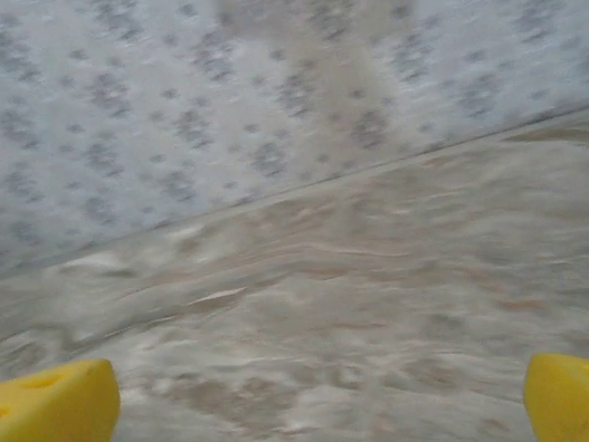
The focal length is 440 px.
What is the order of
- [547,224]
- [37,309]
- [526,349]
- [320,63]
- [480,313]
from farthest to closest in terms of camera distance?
[37,309] → [320,63] → [547,224] → [480,313] → [526,349]

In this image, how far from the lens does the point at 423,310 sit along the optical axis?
340 mm

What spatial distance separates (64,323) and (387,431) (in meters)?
0.376

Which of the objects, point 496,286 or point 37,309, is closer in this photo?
point 496,286

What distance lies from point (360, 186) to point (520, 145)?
0.163m

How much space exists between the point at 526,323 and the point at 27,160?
0.526m

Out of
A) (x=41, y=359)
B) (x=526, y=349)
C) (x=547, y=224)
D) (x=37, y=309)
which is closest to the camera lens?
(x=526, y=349)

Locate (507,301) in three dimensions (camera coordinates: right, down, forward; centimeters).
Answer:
(16.0, 6.1, 31.8)

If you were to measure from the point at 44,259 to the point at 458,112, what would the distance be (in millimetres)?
559

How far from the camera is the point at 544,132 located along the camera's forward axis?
1.356ft

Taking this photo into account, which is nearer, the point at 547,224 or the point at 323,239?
the point at 547,224

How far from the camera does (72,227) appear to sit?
0.577m

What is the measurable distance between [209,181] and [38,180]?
20.0 centimetres

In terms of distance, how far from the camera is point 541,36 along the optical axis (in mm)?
387

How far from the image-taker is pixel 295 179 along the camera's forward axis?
51.1 centimetres

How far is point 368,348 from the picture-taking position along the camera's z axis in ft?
1.107

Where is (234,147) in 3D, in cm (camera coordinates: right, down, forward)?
(-6.6, -8.0, 48.1)

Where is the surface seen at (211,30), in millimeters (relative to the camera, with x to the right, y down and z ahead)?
(-74, -172, 392)

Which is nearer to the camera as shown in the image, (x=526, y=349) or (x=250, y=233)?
(x=526, y=349)

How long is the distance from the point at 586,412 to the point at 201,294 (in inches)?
15.73

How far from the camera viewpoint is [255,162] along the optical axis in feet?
1.626

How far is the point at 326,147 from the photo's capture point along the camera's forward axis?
0.480m

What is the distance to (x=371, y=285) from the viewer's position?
1.227 feet
